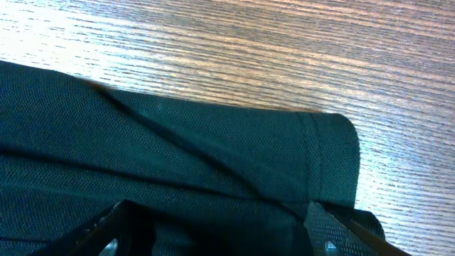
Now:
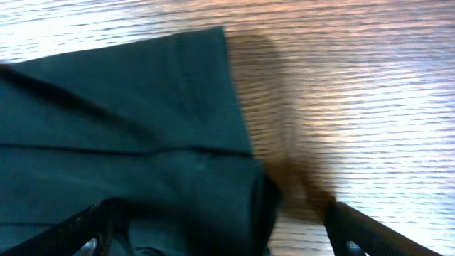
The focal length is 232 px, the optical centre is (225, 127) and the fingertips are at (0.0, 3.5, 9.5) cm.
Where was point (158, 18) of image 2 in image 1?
[269, 84]
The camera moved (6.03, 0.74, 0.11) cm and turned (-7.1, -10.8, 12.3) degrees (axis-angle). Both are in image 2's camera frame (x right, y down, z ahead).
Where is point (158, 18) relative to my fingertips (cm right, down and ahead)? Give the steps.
Same point in image 1: (269, 84)
Lens distortion: small
Corrected for the turn = (269, 84) rotated by (7.1, 10.8, -12.3) degrees = (304, 36)
Shift in x = 304 - 158 = 146 px
Pixels from centre = 304 - 225 = 79 px
Depth = (focal length × move right - pixels from centre × move ahead) / shift = (232 × 6.03 - 79 × 0.11) / 146 = (1398.96 - 8.69) / 146 = 1390.27 / 146 = 9.5 cm
Right of the camera = (x - centre x) × depth / focal length = (158 - 225) × 9.5 / 232 = -2.7 cm
Down from the camera = (y - centre y) × depth / focal length = (18 - 127) × 9.5 / 232 = -4.5 cm
From the fingertips = (right, down, depth) - fingertips = (-2.7, -4.5, 9.5) - (0.0, 3.5, 9.5) = (-2.7, -8.0, 0.0) cm
Between the fingers? no
